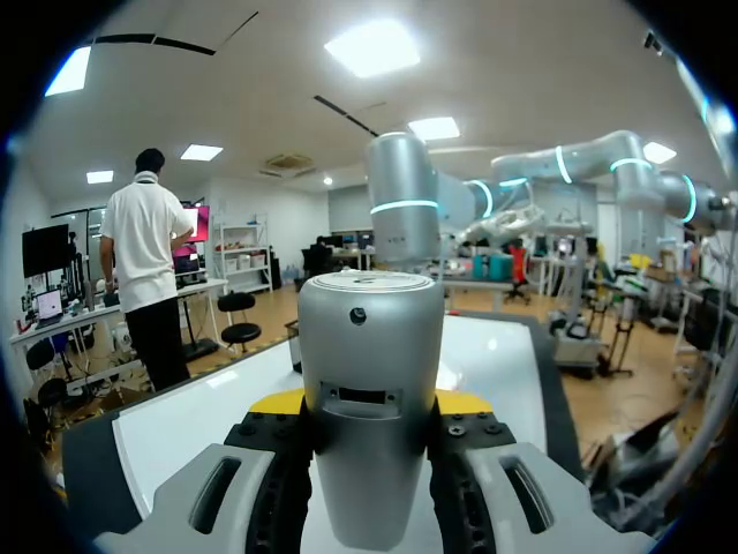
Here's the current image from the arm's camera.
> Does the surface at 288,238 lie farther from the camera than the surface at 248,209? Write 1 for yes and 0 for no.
1
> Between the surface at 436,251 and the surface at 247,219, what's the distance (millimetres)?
About 5316 mm apart.
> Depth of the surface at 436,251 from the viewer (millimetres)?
Approximately 339 mm.
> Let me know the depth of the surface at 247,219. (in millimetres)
4623 mm.
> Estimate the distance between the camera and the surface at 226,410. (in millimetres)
It's about 305 mm away.
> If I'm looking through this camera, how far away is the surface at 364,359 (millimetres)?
The depth is 68 mm.
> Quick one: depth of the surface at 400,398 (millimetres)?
The depth is 70 mm.
